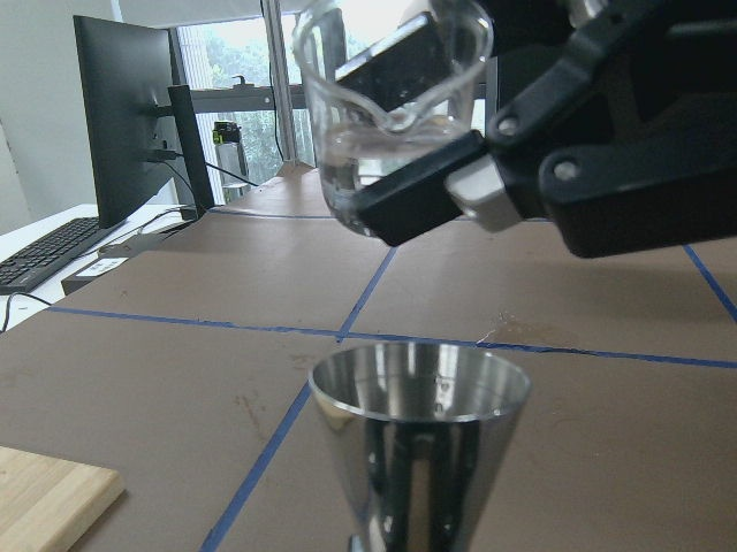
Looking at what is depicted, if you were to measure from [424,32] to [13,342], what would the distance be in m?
0.64

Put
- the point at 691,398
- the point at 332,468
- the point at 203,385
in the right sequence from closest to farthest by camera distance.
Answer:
the point at 332,468
the point at 691,398
the point at 203,385

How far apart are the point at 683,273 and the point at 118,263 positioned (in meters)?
0.86

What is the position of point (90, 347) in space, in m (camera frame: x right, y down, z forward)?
(-0.303, 0.075, 0.582)

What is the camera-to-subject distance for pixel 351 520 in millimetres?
349

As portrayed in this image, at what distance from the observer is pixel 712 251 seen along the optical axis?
71.2cm

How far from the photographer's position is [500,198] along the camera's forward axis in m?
0.13

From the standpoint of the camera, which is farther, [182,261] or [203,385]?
[182,261]

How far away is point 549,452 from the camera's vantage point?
1.290ft

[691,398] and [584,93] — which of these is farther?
[691,398]

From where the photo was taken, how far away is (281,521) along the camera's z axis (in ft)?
1.16

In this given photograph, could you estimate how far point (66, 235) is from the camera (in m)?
1.25

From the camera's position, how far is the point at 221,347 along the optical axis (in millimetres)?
564

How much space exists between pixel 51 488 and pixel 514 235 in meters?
0.67

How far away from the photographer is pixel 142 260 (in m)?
0.83

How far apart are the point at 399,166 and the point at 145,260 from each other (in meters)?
0.77

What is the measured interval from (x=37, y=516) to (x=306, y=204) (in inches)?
30.58

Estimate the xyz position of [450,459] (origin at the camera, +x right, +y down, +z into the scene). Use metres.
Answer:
(0.030, 0.066, 0.194)

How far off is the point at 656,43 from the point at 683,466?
0.35m

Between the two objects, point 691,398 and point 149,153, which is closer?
point 691,398

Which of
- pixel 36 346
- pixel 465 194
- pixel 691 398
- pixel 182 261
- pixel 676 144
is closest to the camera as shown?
pixel 676 144

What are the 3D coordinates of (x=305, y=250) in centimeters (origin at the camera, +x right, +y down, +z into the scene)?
(-9.7, -4.4, 81.8)

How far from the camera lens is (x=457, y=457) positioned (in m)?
0.20
